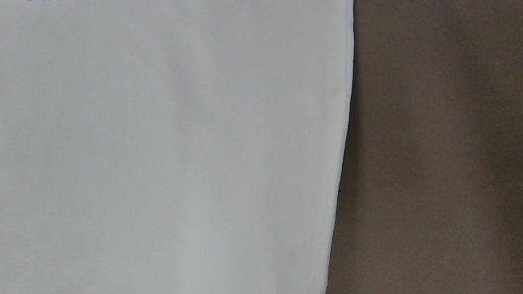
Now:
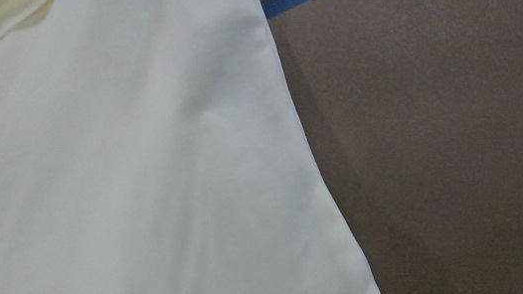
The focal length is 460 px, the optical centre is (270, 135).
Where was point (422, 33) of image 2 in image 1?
out of view
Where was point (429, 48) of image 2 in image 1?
out of view
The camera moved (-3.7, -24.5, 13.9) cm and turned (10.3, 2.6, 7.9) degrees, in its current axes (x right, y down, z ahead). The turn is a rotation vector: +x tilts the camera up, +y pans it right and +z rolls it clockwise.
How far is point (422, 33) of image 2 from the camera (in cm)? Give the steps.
Match in image 1: out of view, so can't triangulate
Depth ≈ 18.4 cm
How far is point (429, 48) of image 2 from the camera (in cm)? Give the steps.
Match in image 1: out of view, so can't triangulate
Depth ≈ 18.2 cm
